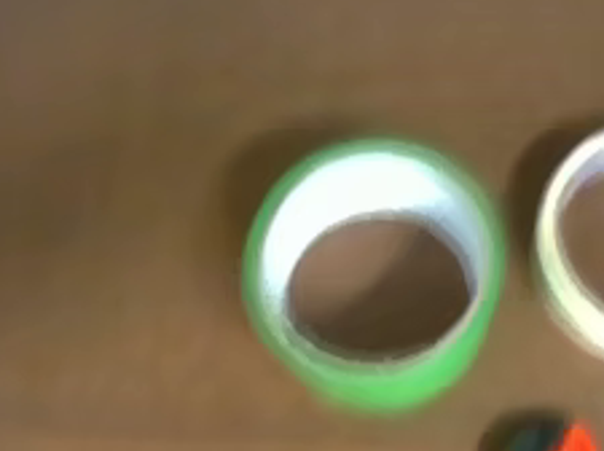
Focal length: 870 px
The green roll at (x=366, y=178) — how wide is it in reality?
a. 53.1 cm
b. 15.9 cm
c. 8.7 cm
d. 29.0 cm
c
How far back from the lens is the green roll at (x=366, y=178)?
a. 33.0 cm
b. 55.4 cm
a
